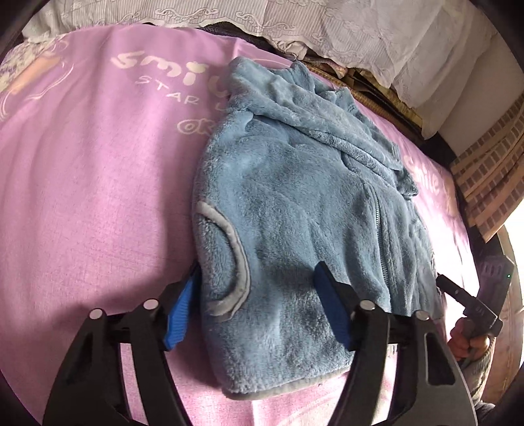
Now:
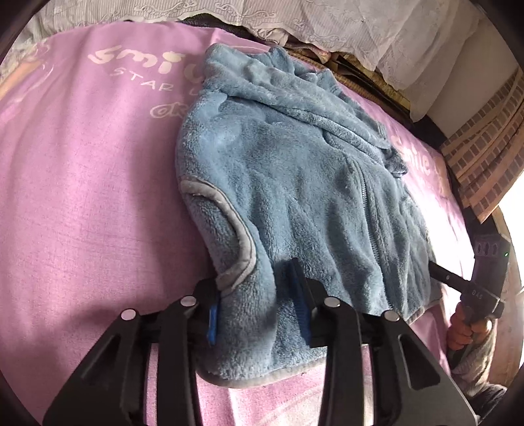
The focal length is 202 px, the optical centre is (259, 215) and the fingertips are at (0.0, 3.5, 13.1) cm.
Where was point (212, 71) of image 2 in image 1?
[238, 88]
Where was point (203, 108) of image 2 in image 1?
[230, 131]
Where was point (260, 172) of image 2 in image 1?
[286, 196]
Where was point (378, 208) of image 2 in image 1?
[389, 232]
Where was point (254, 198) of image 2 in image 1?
[279, 221]
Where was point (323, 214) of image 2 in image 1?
[341, 239]
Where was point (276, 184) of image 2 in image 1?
[300, 209]
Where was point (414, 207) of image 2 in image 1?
[423, 230]
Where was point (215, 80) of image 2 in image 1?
[242, 99]
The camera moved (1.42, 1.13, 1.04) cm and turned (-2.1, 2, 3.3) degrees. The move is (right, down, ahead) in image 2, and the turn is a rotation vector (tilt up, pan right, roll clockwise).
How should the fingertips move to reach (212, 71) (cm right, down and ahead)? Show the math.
Match in image 1: (238, 88)
Lens distortion: too large to triangulate
Depth by eye ≈ 18.5 cm
Right of the camera ≈ -5.5 cm
Down from the camera ≈ -16.6 cm
Offset = (right, down, depth) - fingertips = (-5.5, -16.6, 18.5) - (0.0, 3.5, 13.1) = (-5.5, -20.1, 5.4) cm
Between the fingers? no
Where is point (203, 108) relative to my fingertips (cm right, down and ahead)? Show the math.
Match in image 1: (230, 131)
Lens distortion: too large to triangulate
Depth by eye ≈ 15.0 cm
Right of the camera ≈ -4.7 cm
Down from the camera ≈ -9.0 cm
Offset = (right, down, depth) - fingertips = (-4.7, -9.0, 15.0) - (0.0, 3.5, 13.1) = (-4.7, -12.5, 1.9) cm
Between the fingers? no
